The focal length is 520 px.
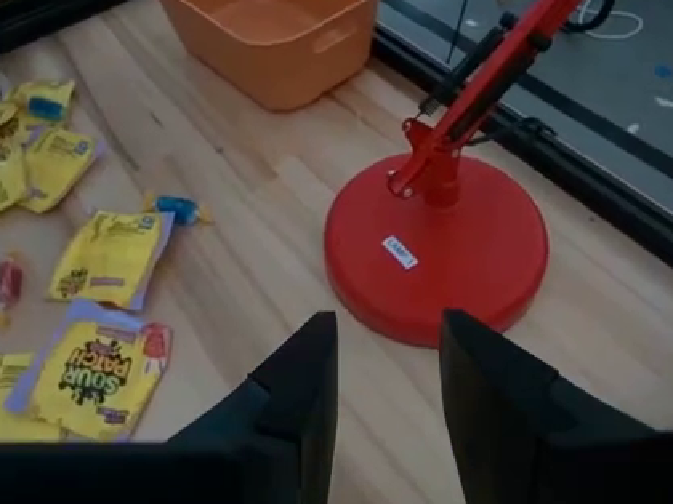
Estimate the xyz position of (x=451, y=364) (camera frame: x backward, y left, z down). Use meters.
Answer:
(-0.091, -0.020, 0.019)

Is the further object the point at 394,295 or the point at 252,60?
the point at 252,60

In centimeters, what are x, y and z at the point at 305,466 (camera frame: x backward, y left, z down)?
(-6.7, 0.4, 2.7)

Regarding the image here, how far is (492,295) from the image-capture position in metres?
0.314

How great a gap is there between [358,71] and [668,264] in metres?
0.297

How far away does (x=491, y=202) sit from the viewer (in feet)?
1.153

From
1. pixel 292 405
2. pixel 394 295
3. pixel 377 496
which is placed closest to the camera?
pixel 292 405

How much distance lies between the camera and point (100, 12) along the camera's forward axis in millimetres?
568

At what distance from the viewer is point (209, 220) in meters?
0.392

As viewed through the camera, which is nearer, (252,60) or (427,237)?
(427,237)

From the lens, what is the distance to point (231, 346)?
333 millimetres

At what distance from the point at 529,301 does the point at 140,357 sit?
9.55 inches

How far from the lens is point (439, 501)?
0.908 feet

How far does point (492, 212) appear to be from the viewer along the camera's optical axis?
0.347 metres

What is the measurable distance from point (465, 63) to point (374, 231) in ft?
0.384

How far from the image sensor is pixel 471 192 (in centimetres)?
35.7

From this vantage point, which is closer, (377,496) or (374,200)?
(377,496)

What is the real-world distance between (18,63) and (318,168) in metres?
0.354

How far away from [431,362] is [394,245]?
0.250 feet

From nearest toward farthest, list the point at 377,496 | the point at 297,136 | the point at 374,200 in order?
the point at 377,496 → the point at 374,200 → the point at 297,136

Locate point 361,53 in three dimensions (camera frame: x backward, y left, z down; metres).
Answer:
(-0.455, -0.022, -0.175)

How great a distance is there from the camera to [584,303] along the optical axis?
0.337 m

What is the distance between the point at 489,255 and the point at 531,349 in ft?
0.205
